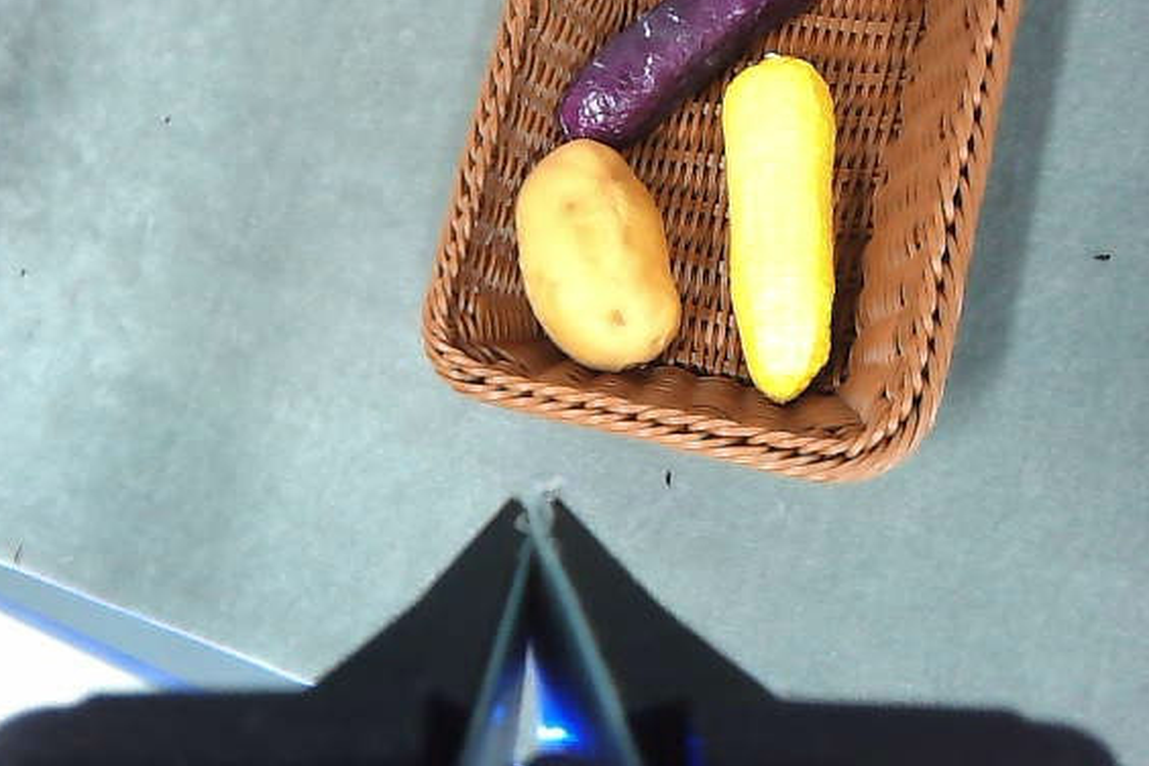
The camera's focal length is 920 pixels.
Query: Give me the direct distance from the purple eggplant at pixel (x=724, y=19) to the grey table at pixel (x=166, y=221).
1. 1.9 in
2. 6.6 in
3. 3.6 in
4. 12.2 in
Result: 4
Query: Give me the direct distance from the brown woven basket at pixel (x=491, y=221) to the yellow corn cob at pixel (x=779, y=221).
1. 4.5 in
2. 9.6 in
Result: 1
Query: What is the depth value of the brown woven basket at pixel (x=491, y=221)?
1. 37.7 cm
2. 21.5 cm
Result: 1
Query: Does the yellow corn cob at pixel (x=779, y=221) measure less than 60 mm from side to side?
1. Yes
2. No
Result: 1
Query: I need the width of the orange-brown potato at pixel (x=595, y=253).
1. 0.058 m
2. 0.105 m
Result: 1
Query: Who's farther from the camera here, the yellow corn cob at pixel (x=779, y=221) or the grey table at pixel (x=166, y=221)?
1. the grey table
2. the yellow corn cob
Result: 1
